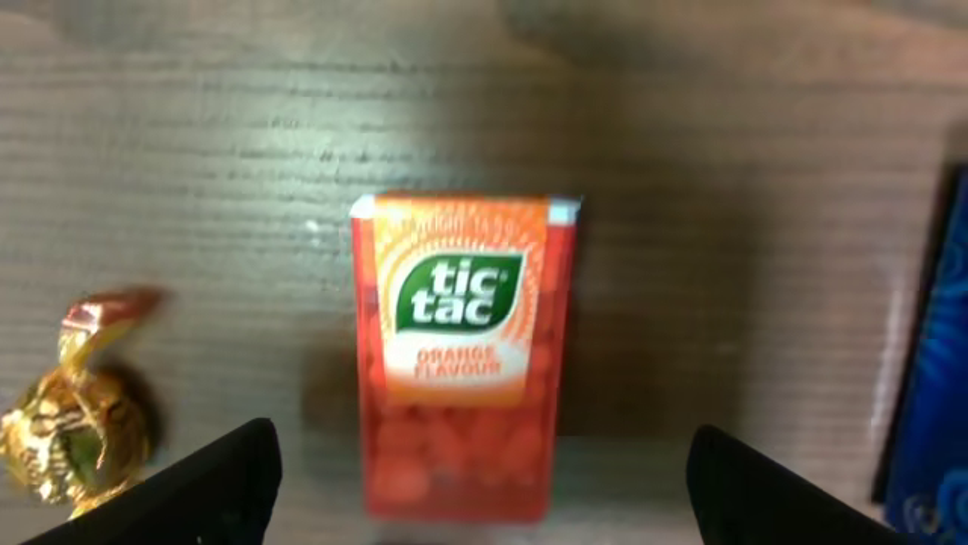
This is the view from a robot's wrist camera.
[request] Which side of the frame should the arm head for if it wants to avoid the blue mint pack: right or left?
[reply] left
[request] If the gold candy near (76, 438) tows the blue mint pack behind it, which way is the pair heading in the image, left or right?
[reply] left
